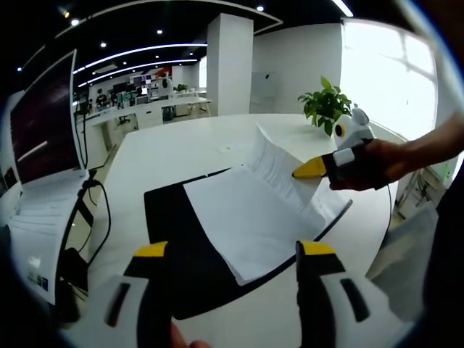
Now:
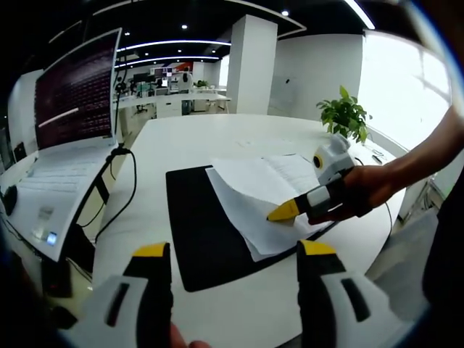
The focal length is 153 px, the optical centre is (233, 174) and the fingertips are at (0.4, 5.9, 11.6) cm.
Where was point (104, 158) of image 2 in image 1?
[76, 193]
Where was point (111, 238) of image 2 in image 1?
[98, 270]
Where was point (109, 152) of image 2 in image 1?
[81, 185]
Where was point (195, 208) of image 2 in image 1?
[175, 231]
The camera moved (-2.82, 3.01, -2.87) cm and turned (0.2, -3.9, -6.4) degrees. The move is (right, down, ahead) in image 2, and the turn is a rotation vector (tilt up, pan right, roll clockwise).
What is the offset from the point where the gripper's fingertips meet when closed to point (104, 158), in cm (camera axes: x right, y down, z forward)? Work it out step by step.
Same point in image 1: (76, 193)
Lens distortion: too large to triangulate
Depth ≈ 19.6 cm
Right of the camera ≈ -22.7 cm
Down from the camera ≈ -2.8 cm
From the fingertips = (right, down, depth) - fingertips = (-22.7, -2.8, 19.6) - (0.4, 5.9, 11.6) = (-23.1, -8.7, 8.0) cm
Between the fingers? no
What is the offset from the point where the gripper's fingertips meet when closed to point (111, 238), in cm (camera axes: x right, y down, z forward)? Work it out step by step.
Same point in image 1: (98, 270)
Lens distortion: too large to triangulate
Depth ≈ 20.3 cm
Right of the camera ≈ -23.6 cm
Down from the camera ≈ 12.4 cm
From the fingertips = (right, down, depth) - fingertips = (-23.6, 12.4, 20.3) - (0.4, 5.9, 11.6) = (-24.0, 6.5, 8.7) cm
Between the fingers? no
